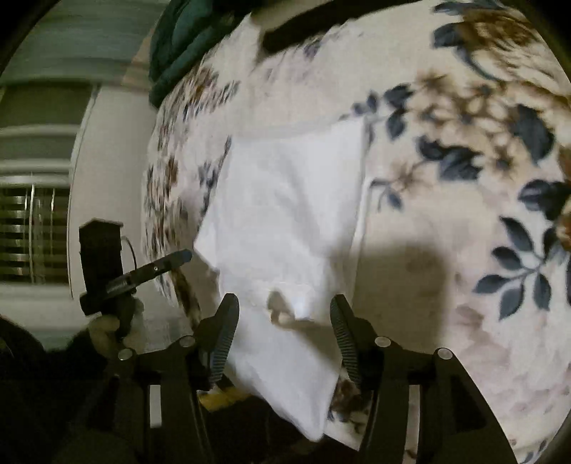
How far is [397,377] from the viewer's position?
58 mm

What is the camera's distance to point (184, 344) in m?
0.08

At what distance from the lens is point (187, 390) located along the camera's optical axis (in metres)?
0.05

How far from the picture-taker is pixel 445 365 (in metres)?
0.06

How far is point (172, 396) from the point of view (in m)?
0.05

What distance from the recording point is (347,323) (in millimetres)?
95

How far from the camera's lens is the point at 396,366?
64mm

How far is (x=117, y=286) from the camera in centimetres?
20.2

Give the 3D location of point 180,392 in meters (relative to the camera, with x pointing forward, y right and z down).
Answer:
(0.052, -0.033, 0.048)
